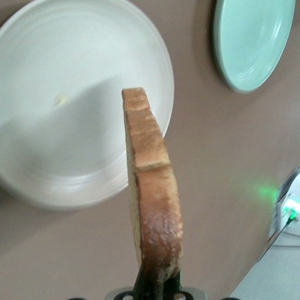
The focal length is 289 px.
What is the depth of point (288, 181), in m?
0.902
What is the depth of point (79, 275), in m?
0.372
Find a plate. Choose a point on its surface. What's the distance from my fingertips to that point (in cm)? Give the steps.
Where the fingertips would meet: pixel (160, 275), depth: about 16.4 cm
Plate: pixel (50, 119), depth: about 25.9 cm
Ahead = object depth - fingertip depth = 25.9 - 16.4 = 9.5 cm
Right of the fingertips: about -10.5 cm
Down from the fingertips: about -10.5 cm
Distance = sqrt(ahead^2 + right^2 + down^2) = sqrt(9.5^2 + (-10.5)^2 + (-10.5)^2) = 17.6 cm
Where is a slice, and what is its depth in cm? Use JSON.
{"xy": [154, 208], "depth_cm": 11.6}
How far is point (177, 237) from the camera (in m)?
0.117
